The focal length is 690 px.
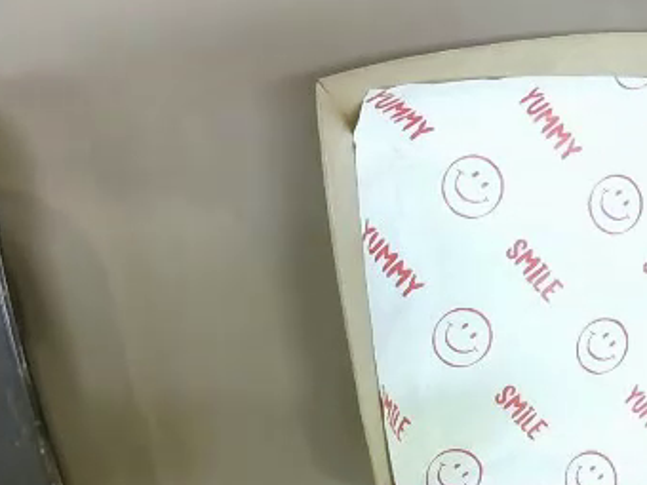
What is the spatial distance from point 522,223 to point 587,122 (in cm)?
3.6

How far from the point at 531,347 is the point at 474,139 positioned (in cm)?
6.4

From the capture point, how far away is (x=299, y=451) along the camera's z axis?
200 millimetres

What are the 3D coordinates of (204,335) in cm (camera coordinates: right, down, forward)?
(-3.4, 2.6, 19.5)

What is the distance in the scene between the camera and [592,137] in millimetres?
191

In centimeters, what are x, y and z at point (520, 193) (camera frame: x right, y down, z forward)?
(5.7, -1.5, 19.3)

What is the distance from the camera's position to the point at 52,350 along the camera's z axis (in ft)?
0.633

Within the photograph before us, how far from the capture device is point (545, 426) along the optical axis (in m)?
0.202

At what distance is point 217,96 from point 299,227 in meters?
0.043

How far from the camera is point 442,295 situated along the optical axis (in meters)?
0.196

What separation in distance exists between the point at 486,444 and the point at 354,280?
68 millimetres

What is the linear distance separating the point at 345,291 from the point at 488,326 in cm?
4.7

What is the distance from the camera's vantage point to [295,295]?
0.639 ft

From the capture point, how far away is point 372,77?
184mm

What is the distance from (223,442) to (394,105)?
110 mm

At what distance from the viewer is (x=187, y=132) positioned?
18.8cm

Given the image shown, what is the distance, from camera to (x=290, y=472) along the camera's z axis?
0.201 meters

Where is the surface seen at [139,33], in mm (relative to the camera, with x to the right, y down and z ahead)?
(-52, -59, 184)
